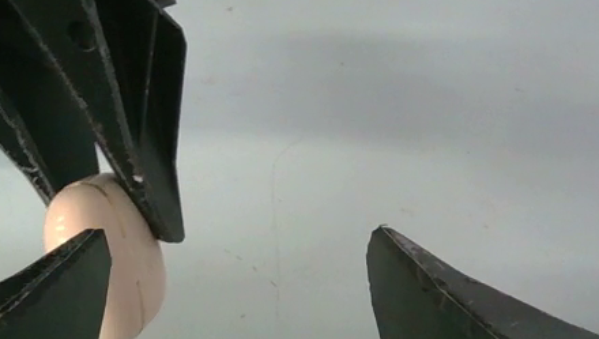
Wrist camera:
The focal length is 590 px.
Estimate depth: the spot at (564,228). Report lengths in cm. 50.5 cm
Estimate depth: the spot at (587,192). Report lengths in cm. 52.4 cm
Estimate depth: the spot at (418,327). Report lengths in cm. 11.1 cm
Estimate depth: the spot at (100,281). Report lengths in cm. 13.4 cm
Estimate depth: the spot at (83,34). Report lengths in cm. 15.8 cm
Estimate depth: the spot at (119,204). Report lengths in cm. 17.9 cm
